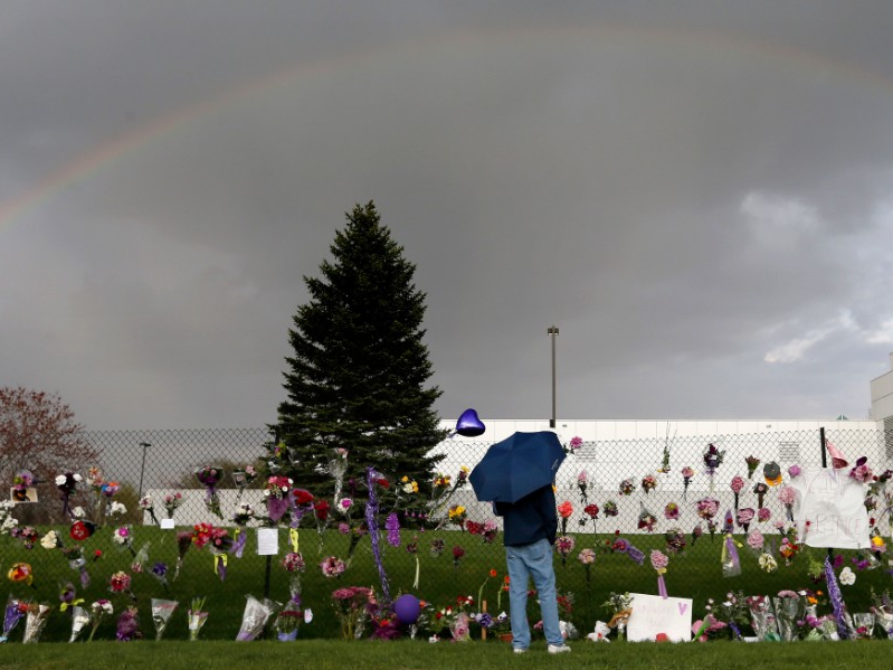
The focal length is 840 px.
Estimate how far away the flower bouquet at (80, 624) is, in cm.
800.8
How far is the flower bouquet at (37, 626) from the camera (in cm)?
794.9
